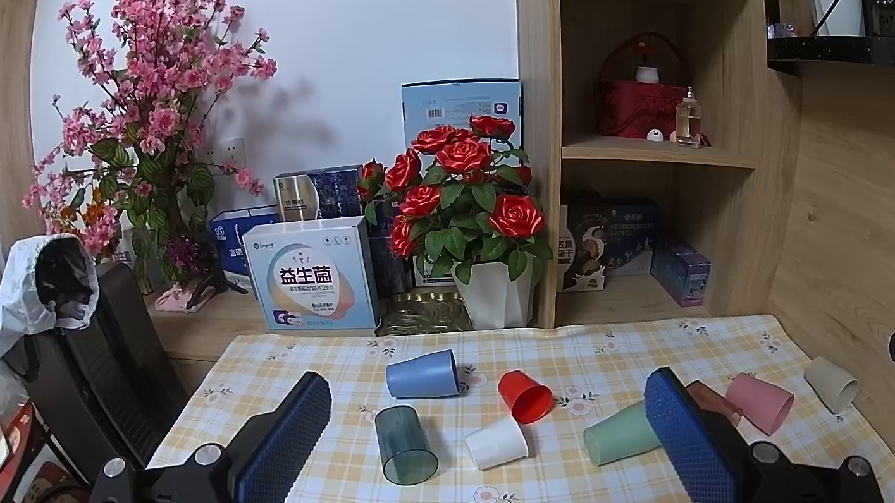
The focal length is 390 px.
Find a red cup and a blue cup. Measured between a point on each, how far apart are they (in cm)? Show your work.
Red cup: at (524, 395), depth ≈ 54.7 cm
Blue cup: at (423, 373), depth ≈ 56.7 cm
Difference across the image ≈ 15.4 cm
Depth difference = 56.7 - 54.7 = 2.0 cm
Total distance = √(difference across the image² + depth difference²) = √(15.4² + 2.0²) = 15.5 cm
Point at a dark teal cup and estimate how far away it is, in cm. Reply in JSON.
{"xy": [404, 445], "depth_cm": 42.3}
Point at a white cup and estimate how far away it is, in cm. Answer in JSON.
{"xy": [498, 443], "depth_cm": 44.7}
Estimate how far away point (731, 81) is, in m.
0.646
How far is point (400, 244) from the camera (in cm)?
66.1
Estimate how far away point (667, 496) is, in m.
0.390
